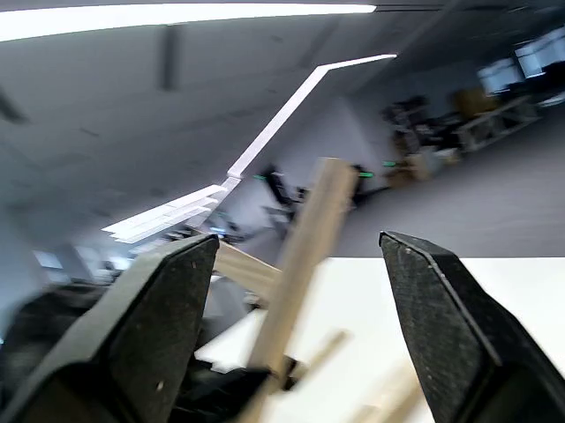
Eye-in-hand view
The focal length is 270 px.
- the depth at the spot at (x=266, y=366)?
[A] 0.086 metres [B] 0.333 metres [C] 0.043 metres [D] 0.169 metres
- D
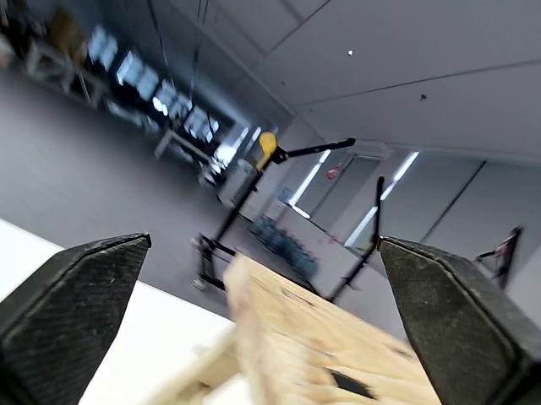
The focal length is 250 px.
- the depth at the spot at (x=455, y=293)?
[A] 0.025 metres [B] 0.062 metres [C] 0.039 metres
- B
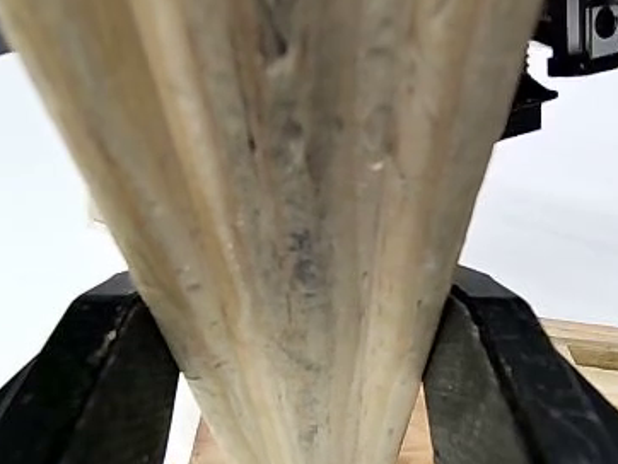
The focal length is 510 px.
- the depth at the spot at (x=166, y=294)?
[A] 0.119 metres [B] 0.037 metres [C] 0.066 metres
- C
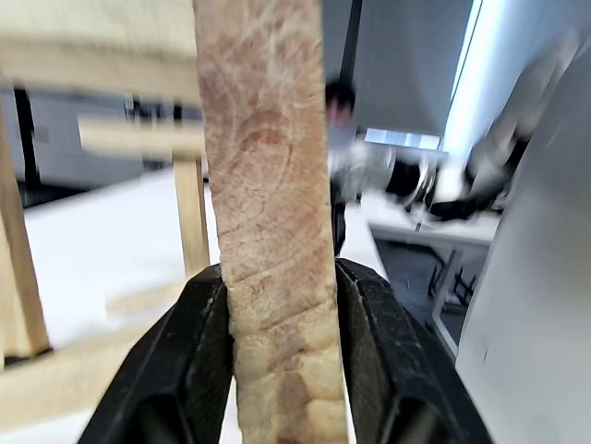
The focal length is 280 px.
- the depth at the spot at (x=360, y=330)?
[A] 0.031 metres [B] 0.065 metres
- B
